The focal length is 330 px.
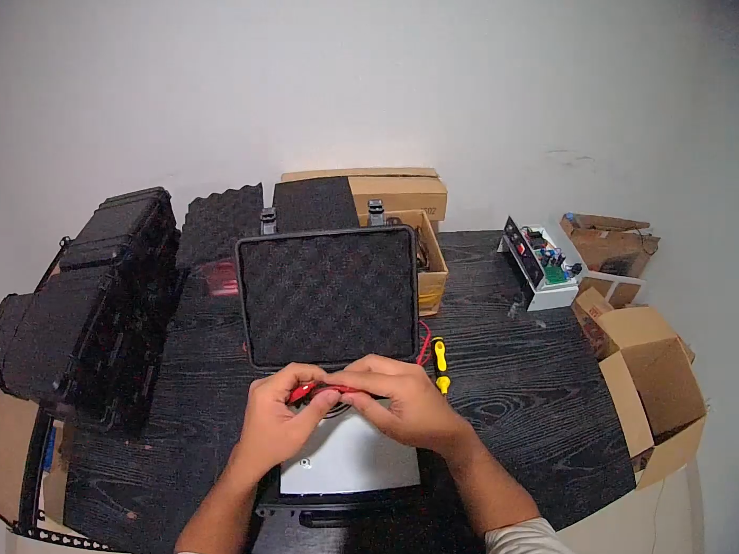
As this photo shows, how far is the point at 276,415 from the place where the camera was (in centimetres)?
29.8

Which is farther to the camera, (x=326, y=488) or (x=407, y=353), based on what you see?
(x=407, y=353)

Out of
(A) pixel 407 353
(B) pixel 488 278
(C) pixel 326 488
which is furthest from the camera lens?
(B) pixel 488 278

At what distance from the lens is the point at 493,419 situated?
1.746 ft

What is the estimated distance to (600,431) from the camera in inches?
19.56

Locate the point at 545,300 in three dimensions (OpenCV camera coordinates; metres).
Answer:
(0.417, 0.051, 0.685)

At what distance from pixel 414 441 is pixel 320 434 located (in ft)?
0.592

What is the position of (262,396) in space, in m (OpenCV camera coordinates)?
(-0.108, 0.121, 0.301)

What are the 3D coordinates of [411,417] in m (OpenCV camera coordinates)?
(0.043, 0.139, 0.298)

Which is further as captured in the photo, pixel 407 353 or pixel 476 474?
pixel 407 353

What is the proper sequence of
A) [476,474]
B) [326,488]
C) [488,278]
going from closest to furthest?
[476,474], [326,488], [488,278]

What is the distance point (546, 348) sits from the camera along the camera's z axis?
630mm

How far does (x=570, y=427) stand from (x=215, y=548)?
646 millimetres

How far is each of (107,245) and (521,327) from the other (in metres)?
0.890

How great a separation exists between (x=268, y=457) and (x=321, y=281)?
10.71 inches

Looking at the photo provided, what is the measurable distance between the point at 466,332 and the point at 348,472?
38.2 centimetres

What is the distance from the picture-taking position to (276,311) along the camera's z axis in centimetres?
48.5

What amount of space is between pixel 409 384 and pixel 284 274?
0.272 metres

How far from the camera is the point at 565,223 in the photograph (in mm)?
1363

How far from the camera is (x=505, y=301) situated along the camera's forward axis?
0.733 m

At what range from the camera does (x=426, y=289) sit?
0.635 m

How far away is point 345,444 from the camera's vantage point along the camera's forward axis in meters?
0.425

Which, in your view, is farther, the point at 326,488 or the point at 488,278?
the point at 488,278
